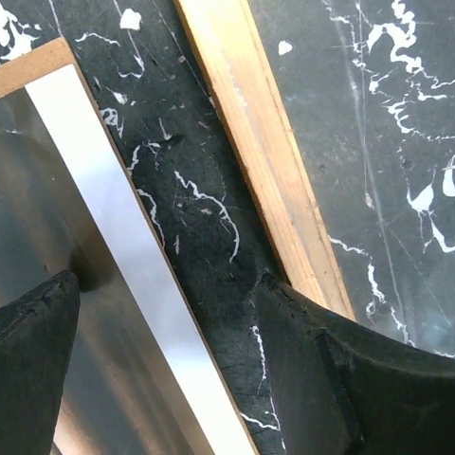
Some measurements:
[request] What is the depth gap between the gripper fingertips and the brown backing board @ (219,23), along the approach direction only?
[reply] 4.5 cm
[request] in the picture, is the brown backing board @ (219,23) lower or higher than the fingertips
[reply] higher
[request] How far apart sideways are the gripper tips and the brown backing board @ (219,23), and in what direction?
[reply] 1.7 cm to the right
